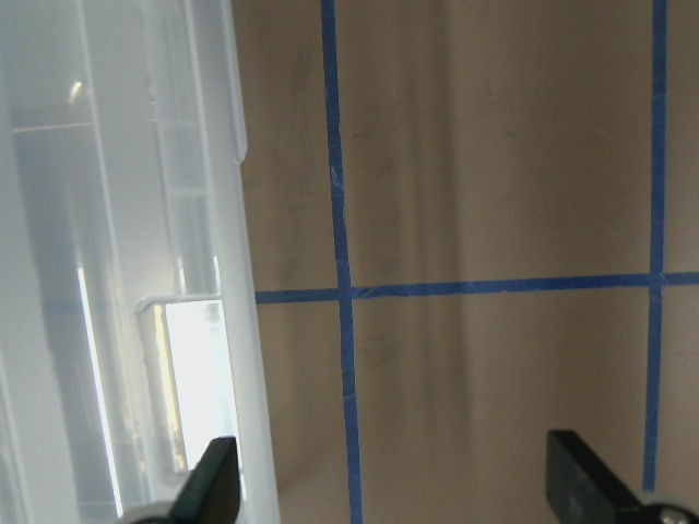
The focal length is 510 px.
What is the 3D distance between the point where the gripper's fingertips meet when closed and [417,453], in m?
0.271

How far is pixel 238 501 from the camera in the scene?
0.146 meters

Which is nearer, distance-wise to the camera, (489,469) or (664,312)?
(664,312)

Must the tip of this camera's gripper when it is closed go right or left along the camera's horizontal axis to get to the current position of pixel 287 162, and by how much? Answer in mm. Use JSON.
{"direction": "left", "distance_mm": 59}

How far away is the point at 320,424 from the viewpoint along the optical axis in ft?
1.344

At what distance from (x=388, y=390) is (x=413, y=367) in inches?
1.08

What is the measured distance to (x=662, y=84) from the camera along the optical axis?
36.0 cm

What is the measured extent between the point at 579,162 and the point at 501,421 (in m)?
0.209

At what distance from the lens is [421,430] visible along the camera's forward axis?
40.7 centimetres

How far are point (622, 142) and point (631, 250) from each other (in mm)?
80

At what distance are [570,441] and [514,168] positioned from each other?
10.73 inches

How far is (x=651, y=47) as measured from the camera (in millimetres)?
356

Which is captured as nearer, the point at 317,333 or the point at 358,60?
the point at 358,60

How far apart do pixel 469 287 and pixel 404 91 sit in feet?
0.504

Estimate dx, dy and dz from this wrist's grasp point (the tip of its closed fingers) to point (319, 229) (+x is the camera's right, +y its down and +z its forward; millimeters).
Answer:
(-36, -84, 224)

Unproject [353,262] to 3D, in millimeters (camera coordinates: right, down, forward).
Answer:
(2, -1, 388)

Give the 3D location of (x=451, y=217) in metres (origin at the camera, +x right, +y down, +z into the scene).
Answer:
(0.075, -0.034, 0.380)

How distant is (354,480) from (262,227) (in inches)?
8.66

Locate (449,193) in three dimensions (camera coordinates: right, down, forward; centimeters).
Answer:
(7.3, -5.2, 37.7)

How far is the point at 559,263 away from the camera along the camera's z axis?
382mm

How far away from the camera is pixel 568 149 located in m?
0.370

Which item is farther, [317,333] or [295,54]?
[317,333]

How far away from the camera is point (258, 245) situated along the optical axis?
0.388 meters

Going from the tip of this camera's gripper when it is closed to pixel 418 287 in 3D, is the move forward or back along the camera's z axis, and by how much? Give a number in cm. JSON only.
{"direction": "forward", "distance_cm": 22.9}

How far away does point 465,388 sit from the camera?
0.400m
